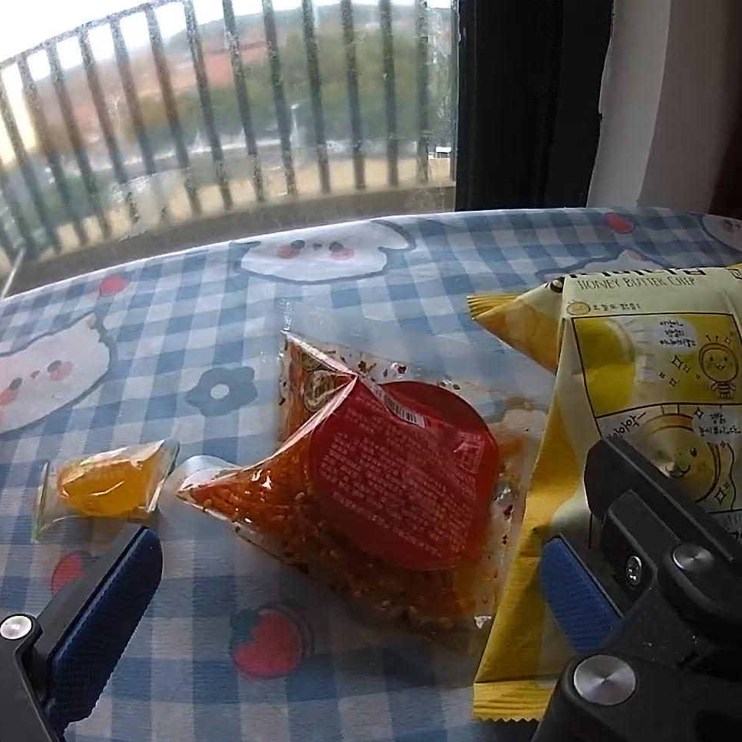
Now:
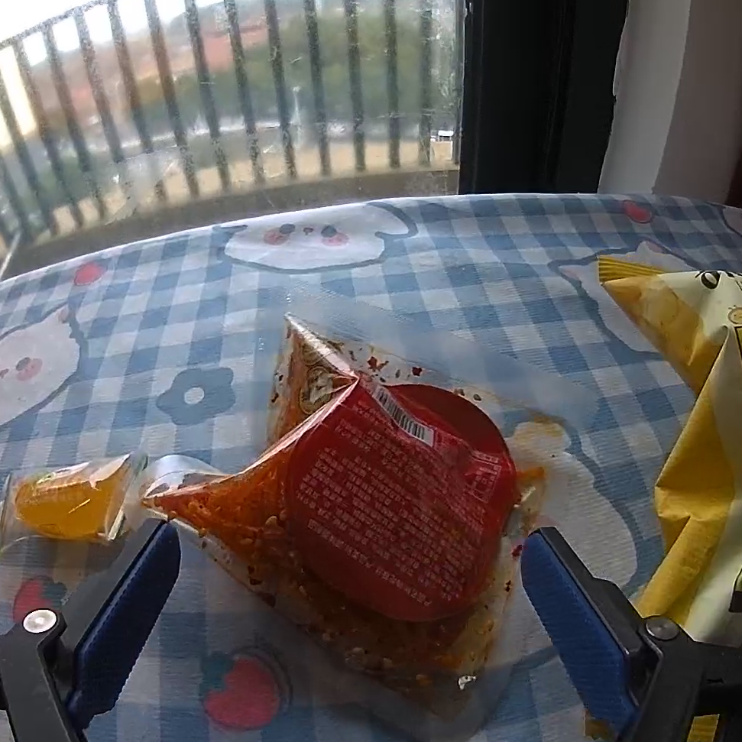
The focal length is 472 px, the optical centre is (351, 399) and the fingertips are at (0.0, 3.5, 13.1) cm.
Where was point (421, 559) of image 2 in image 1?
[429, 518]
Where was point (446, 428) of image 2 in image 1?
[433, 414]
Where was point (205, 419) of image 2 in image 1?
[231, 410]
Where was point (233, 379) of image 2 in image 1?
[255, 376]
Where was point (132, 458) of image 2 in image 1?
[167, 443]
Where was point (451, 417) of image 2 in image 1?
[437, 405]
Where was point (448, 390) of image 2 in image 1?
[431, 383]
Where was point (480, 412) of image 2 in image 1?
[461, 400]
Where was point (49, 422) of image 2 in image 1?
[83, 417]
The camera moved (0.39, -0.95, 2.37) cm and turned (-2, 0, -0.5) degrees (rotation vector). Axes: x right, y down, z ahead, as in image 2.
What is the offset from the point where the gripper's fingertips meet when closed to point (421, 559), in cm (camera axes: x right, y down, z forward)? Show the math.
Same point in image 1: (429, 518)
Lens distortion: small
With the camera's turn undone = (429, 518) rotated by (2, 0, 0.5) degrees = (427, 501)
Shift in y = 501 - 559 = -58 px
Pixels from centre = 501 - 399 = 102 px
Depth = (focal length * move down - pixels from centre * move ahead) / shift = (472 * (-0.95) - 102 * 2.37) / (-58) = (-448.4 - 241.74) / (-58) = -690.14 / (-58) = 11.9 cm
Right of the camera ~ 1.9 cm
Down from the camera ~ 4.2 cm
From the fingertips = (right, down, depth) - fingertips = (1.9, 4.2, 11.9) - (0.0, 3.5, 13.1) = (1.9, 0.7, -1.2) cm
Between the fingers? yes
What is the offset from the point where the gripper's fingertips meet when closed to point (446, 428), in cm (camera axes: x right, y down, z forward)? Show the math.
Same point in image 1: (433, 414)
Lens distortion: small
With the camera's turn undone = (433, 414) rotated by (2, 0, 0.5) degrees = (433, 398)
Shift in y = 398 - 428 = -30 px
Pixels from centre = 398 - 399 = -1 px
Depth = (focal length * move down - pixels from centre * move ahead) / shift = (472 * (-0.95) - (-1) * 2.37) / (-30) = (-448.4 - (-2.37)) / (-30) = -446.03 / (-30) = 14.9 cm
Right of the camera = (x - centre x) * depth / focal length = (446 - 351) * 14.9 / 472 = 3.0 cm
Down from the camera = (y - centre y) * depth / focal length = (428 - 399) * 14.9 / 472 = 0.9 cm
From the fingertips = (right, down, depth) - fingertips = (3.0, 0.9, 14.9) - (0.0, 3.5, 13.1) = (3.0, -2.6, 1.8) cm
Between the fingers? no
